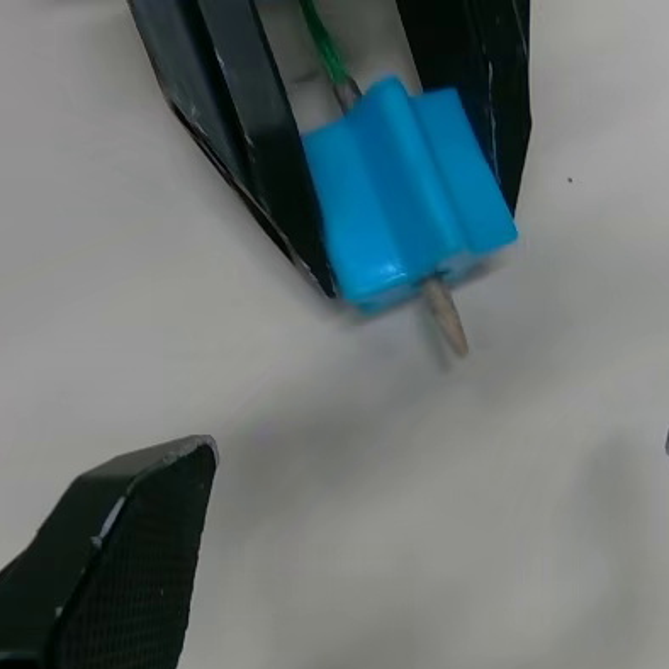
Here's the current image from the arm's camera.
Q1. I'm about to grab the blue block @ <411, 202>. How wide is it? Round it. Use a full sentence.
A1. A gripper closing on the blue block @ <411, 202> needs an opening of about 3 centimetres.

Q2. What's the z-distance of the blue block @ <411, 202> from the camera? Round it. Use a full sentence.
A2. Looking through the camera, the blue block @ <411, 202> is about 11 centimetres away.

